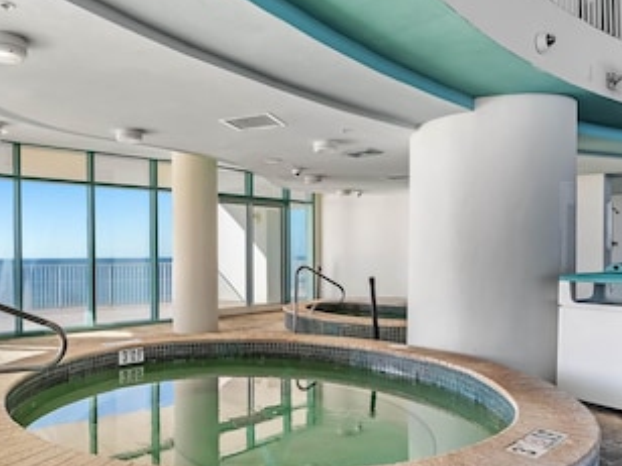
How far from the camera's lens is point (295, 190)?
1106cm

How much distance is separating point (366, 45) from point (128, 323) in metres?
6.23

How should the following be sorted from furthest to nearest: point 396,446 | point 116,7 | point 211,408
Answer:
point 211,408, point 396,446, point 116,7

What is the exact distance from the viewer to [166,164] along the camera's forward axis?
8811mm

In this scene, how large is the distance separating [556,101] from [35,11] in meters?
4.21

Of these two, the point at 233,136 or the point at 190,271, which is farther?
the point at 190,271

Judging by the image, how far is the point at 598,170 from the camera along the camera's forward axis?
8426 millimetres

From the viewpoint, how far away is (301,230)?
11.8 meters

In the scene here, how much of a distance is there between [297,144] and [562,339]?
9.77 ft

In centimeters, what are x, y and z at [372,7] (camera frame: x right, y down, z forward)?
(30, -122, 296)

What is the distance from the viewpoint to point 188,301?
21.8 ft

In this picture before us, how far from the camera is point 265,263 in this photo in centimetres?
1097

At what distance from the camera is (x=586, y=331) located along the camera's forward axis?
15.0 ft

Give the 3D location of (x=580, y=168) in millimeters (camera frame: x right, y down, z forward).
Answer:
(3597, -915, 8296)

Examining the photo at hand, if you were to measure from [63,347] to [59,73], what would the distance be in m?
1.82

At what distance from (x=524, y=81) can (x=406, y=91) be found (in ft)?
3.25

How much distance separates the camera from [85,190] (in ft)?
24.9

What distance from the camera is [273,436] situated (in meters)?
3.84

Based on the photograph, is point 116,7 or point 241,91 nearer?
point 116,7

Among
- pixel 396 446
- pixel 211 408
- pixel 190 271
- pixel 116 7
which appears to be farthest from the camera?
pixel 190 271

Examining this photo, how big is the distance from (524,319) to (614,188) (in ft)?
22.4

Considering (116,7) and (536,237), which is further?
(536,237)

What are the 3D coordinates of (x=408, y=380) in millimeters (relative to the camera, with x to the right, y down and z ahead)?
(770, 1260, 4825)
